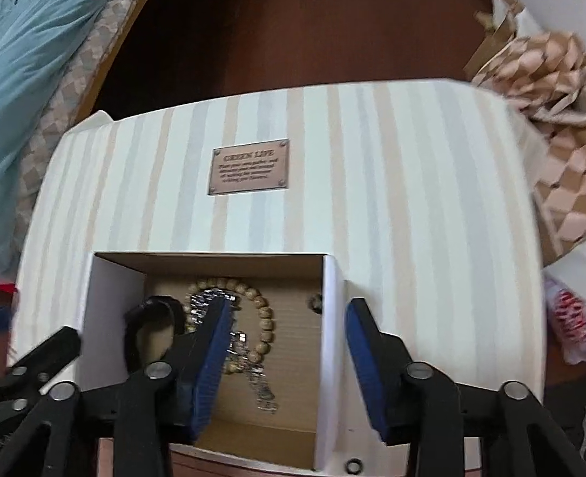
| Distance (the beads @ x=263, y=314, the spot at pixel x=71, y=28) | 618 mm |
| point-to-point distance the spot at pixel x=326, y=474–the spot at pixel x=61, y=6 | 805 mm |
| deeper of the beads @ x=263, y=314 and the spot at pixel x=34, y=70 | the spot at pixel x=34, y=70 |
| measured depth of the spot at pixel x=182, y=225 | 290 mm |
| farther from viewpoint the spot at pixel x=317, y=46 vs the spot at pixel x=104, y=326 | the spot at pixel x=317, y=46 |
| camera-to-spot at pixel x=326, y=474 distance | 201 mm |
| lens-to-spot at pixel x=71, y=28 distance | 425 mm |
